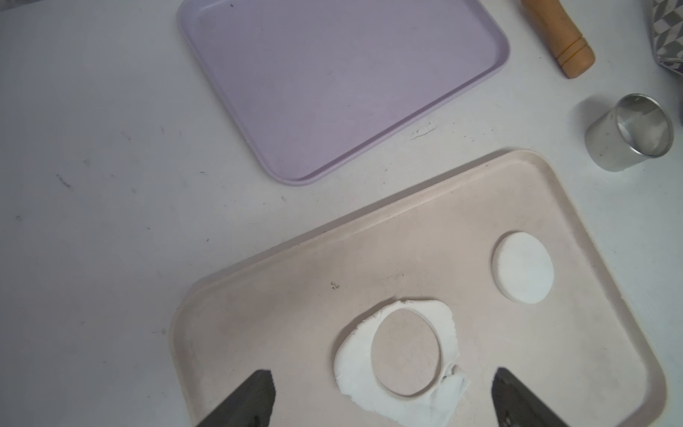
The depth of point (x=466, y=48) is 29.2 cm.
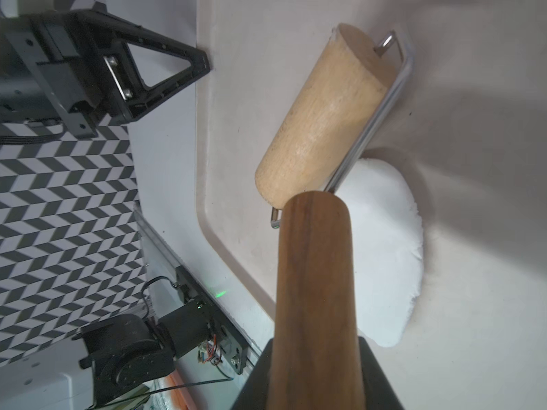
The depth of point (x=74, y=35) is 17.2 cm.
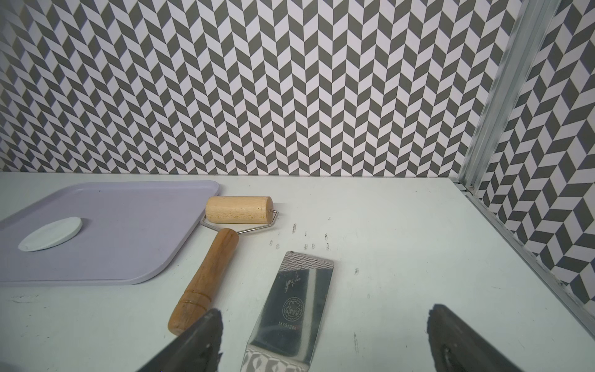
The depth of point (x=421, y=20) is 34.5 cm.
